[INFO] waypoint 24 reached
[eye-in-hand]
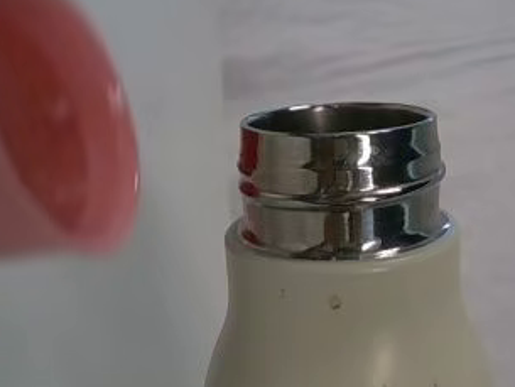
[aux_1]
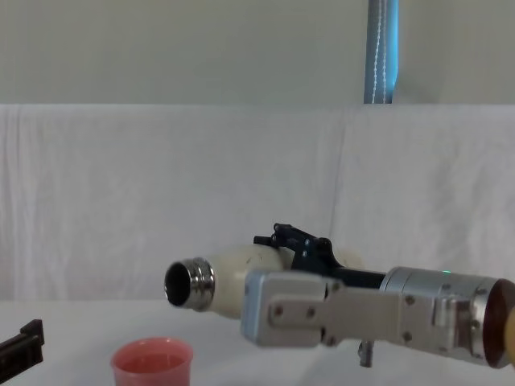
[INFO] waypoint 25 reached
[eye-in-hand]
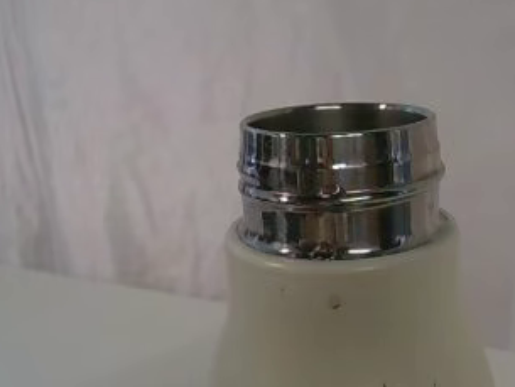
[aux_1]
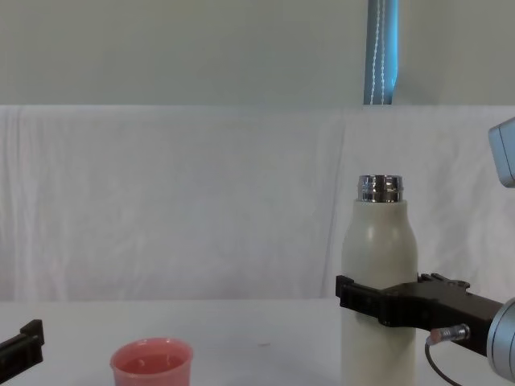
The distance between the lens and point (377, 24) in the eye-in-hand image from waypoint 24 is 67.6 cm.
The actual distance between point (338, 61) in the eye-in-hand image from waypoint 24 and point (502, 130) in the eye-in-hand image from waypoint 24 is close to 17.7 cm.
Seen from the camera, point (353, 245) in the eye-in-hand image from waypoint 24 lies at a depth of 12.4 cm.
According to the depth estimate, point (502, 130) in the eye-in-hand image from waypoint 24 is 58.4 cm from the camera.
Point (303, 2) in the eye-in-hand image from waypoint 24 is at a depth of 71.4 cm.
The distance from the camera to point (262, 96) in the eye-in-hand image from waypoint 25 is 56.0 cm.
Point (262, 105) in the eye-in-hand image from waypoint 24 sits 67.1 cm from the camera.
